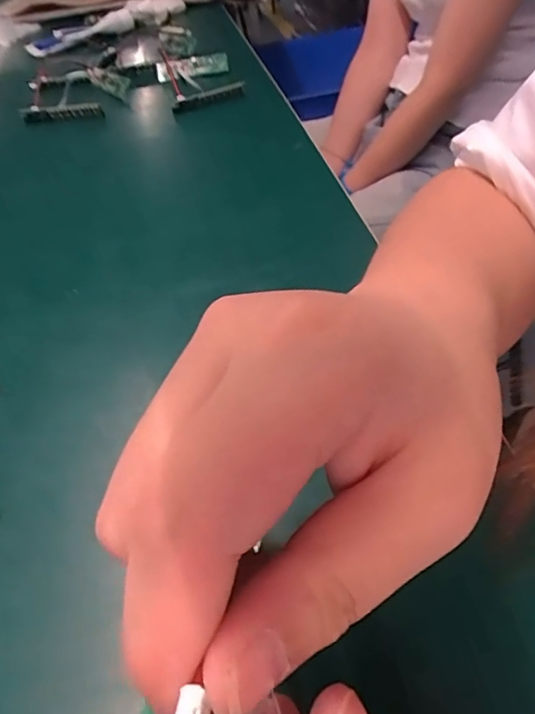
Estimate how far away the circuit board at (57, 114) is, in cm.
55.9
